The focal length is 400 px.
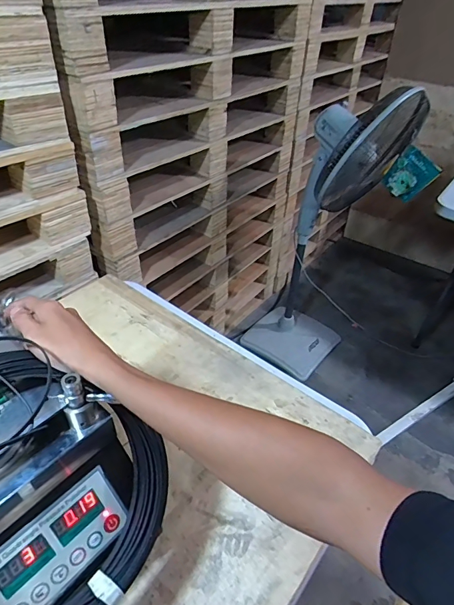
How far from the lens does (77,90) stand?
89.0 centimetres

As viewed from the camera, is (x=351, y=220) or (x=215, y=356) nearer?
(x=215, y=356)

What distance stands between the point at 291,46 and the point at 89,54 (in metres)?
0.814

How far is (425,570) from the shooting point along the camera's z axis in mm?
251

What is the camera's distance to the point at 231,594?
521mm

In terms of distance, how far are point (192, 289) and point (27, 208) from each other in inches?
31.47

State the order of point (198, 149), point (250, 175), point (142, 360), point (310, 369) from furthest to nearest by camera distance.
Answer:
1. point (310, 369)
2. point (250, 175)
3. point (198, 149)
4. point (142, 360)

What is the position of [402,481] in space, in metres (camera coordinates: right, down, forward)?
(0.638, 0.650, 1.458)

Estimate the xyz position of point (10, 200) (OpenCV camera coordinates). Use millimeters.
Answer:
(-492, -233, 914)

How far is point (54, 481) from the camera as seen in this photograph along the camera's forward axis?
1.620 feet

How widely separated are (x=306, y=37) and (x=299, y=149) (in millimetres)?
409

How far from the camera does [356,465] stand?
31.5cm

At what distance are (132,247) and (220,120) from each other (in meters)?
0.491

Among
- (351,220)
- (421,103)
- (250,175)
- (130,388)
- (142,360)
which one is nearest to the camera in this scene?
(130,388)

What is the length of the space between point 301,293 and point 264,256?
0.262 metres

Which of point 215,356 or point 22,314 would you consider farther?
point 215,356

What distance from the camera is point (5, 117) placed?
815mm

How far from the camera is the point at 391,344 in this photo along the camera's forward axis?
1.929 m

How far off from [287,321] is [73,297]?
3.771 ft

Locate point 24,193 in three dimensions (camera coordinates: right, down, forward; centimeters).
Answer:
(-47.0, -25.3, 93.2)

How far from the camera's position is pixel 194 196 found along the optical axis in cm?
139.5

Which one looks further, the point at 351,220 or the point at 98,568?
the point at 351,220

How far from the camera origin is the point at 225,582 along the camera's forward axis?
0.532 m
